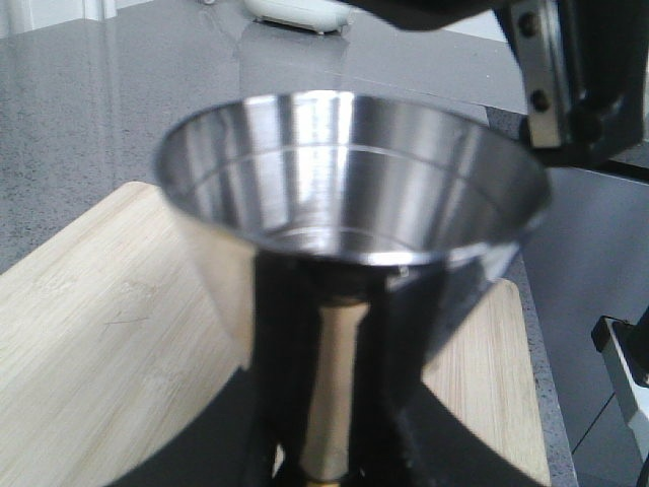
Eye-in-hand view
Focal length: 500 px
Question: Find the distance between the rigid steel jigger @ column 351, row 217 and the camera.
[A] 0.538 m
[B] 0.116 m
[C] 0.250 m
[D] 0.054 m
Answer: [B] 0.116 m

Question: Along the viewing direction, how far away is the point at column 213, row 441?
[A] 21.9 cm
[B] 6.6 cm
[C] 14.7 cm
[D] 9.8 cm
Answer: [B] 6.6 cm

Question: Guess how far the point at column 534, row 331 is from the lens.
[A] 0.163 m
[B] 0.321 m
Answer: [B] 0.321 m

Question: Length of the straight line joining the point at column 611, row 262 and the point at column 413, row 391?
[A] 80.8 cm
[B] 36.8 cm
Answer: [A] 80.8 cm

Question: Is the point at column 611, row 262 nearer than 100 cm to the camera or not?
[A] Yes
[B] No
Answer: [A] Yes

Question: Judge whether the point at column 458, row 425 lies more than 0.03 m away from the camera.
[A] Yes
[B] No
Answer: [A] Yes

